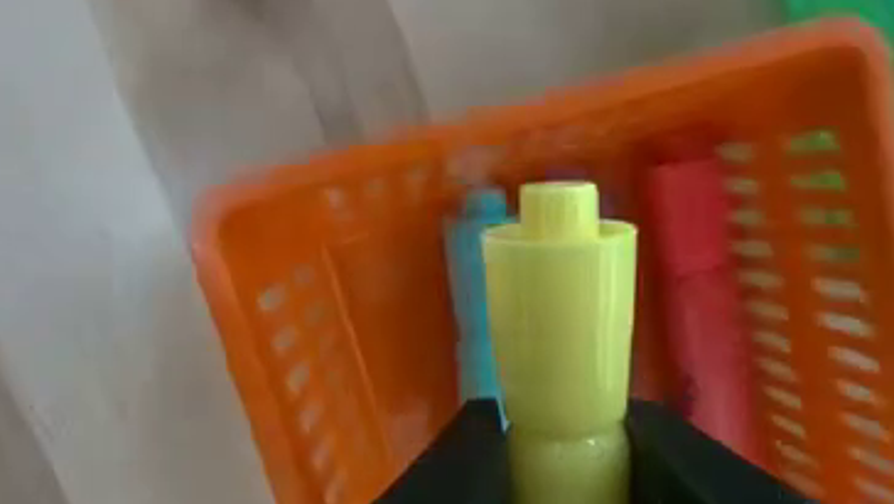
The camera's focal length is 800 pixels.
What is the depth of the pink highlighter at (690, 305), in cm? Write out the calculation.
Real span ≈ 1.6 cm
Endpoints: (663, 309), (737, 299)
Apparent span = √((737 - 663)² + (309 - 299)²) = 75 px
Depth = focal length × real span / apparent span = 800 × 1.6 / 75 = 17.1 cm
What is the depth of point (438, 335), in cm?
17.6
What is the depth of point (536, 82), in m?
0.18
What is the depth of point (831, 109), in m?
0.14
